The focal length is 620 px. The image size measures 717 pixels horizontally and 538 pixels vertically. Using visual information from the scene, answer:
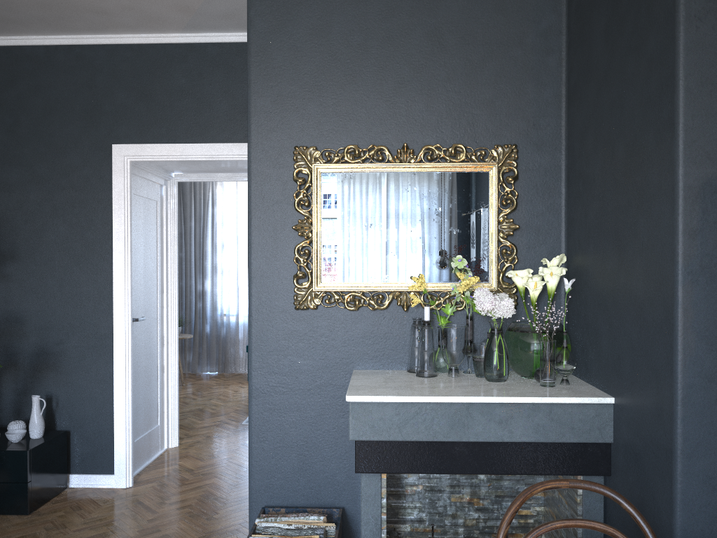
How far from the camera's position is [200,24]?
3.92 meters

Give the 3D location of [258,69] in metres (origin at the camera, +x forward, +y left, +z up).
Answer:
(2.95, 0.48, 1.00)

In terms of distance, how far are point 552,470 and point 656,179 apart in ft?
3.68

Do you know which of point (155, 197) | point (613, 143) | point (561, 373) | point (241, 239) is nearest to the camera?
point (613, 143)

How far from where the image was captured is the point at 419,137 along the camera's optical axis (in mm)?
2923

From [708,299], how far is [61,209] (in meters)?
3.85

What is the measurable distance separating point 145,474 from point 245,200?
4915 mm

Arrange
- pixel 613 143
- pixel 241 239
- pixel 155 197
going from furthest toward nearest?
pixel 241 239 → pixel 155 197 → pixel 613 143

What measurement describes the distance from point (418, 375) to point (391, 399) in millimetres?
437

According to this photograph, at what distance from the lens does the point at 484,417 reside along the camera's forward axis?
233cm

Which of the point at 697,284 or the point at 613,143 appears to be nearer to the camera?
the point at 697,284

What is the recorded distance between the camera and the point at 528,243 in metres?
2.91

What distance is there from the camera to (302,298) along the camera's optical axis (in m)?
2.92

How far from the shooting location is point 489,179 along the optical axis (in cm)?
289

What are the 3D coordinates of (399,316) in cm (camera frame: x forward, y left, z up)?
(294, -19, -18)

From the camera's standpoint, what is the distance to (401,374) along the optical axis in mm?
2821

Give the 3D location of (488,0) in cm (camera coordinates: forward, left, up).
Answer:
(290, -61, 130)

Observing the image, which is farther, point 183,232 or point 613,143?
point 183,232

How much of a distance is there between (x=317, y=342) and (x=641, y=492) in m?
1.50

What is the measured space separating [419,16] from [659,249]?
5.39ft

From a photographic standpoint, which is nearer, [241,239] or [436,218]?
[436,218]

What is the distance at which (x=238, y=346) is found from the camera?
869cm

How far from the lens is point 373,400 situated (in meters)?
2.33
